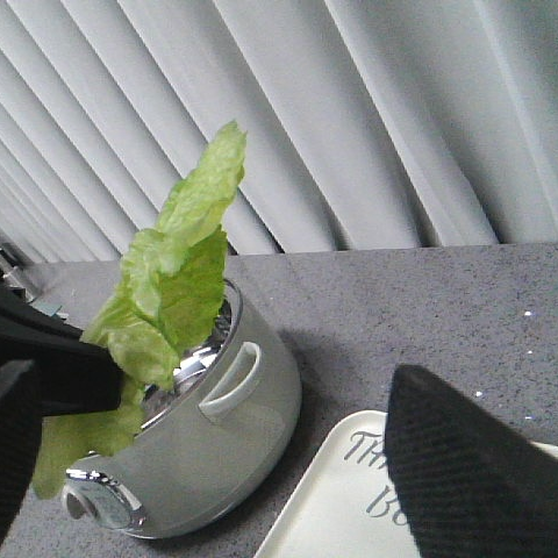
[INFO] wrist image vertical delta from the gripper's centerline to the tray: down 27.6 centimetres
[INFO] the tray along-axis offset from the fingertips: 25.1 centimetres
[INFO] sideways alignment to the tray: right 9.8 centimetres
